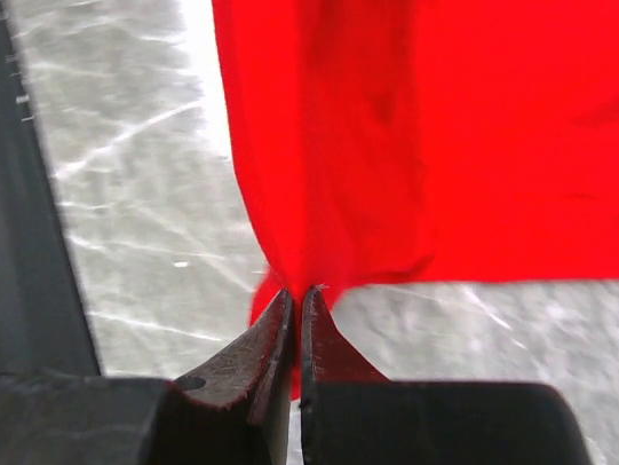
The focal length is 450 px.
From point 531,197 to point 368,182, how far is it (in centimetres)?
9.3

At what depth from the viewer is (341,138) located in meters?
0.24

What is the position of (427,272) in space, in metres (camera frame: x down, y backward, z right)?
(0.023, -0.265, 0.070)

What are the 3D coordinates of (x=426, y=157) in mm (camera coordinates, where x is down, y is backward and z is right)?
(-43, -257, 67)

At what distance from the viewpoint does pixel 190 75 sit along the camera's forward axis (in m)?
0.28

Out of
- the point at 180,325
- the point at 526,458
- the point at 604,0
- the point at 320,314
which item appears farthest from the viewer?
the point at 180,325

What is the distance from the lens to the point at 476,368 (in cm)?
27.4

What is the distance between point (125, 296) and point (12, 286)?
0.08 metres

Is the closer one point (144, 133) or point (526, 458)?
point (526, 458)

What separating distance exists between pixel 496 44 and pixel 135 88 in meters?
0.22

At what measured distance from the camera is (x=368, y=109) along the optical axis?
0.825 ft

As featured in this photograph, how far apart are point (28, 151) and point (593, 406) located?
0.39 metres

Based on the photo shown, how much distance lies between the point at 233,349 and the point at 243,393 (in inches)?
1.05

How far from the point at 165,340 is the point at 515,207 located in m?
0.23

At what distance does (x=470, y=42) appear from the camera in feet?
0.82

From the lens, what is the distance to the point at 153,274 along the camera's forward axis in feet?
0.96

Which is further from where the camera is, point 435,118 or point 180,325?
point 180,325

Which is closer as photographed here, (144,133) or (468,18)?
(468,18)

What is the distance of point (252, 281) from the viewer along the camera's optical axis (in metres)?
0.29

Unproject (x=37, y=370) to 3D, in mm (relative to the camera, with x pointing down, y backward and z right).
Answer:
(95, -307, -188)

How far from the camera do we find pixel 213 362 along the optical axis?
3.46 inches

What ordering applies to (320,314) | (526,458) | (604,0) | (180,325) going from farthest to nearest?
(180,325)
(604,0)
(320,314)
(526,458)

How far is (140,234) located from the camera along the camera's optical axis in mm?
293
